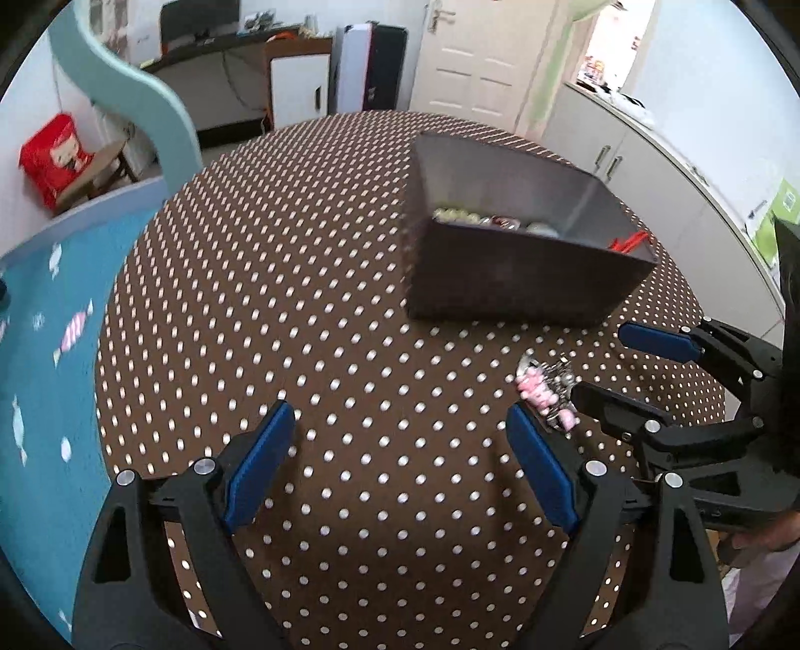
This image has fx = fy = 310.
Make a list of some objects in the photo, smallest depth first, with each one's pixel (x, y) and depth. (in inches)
dark brown box: [452, 271]; 5.4 in
red hair clip: [627, 246]; 5.7 in
pink beaded hair clip: [546, 388]; 5.8 in
white cabinet: [578, 130]; 34.2 in
white cabinet: [300, 83]; 40.9 in

